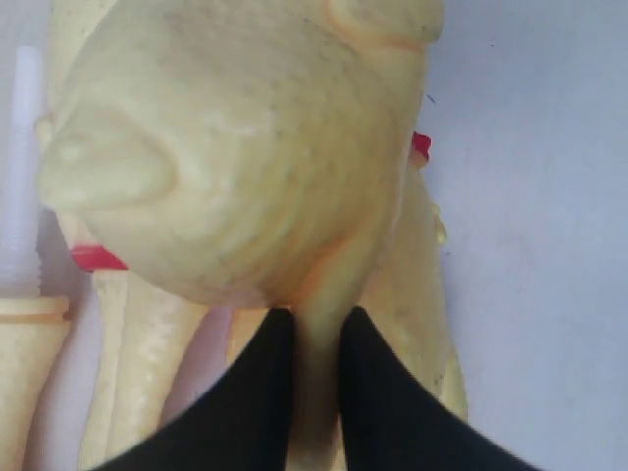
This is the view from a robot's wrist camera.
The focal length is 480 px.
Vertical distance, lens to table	22.5 centimetres
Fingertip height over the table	10.2 centimetres
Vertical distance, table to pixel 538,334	0.0 centimetres
